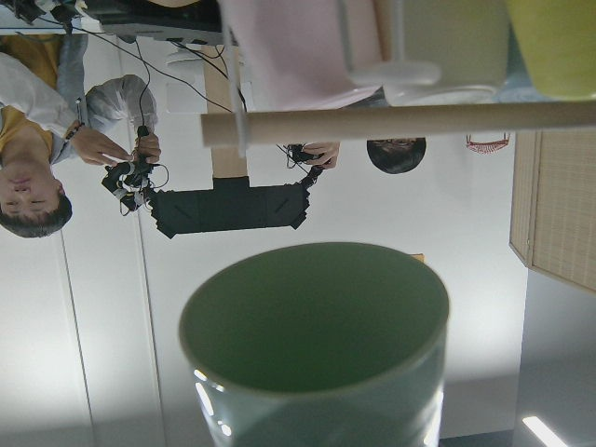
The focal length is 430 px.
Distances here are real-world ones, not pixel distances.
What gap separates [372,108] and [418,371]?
10.2cm

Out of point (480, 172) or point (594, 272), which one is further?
point (480, 172)

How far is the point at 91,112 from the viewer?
1409 millimetres

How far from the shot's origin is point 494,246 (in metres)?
2.714

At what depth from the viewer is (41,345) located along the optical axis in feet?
8.192

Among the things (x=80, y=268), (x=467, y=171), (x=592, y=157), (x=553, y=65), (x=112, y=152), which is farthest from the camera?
(x=467, y=171)

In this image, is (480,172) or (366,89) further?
(480,172)

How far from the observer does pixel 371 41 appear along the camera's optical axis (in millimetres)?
182

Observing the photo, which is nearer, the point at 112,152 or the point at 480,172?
the point at 112,152

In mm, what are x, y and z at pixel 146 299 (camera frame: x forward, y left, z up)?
(2506, 878, -429)

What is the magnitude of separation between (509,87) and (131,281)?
253.6 cm

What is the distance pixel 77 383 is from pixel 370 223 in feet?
6.540

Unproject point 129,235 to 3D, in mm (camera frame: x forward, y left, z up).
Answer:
(2416, 940, -54)

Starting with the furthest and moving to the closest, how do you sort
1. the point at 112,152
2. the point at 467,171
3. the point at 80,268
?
the point at 467,171, the point at 80,268, the point at 112,152

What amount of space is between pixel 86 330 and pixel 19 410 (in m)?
0.676

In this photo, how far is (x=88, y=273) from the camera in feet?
7.984

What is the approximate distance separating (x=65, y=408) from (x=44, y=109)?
214.1 centimetres

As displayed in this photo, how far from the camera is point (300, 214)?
1.236m

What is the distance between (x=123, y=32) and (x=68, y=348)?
2400 mm

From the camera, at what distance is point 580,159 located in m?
1.643

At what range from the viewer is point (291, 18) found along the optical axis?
0.178 metres

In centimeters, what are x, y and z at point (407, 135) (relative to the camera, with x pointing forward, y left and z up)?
(18.1, -4.6, 3.8)

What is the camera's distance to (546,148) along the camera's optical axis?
1.816 meters
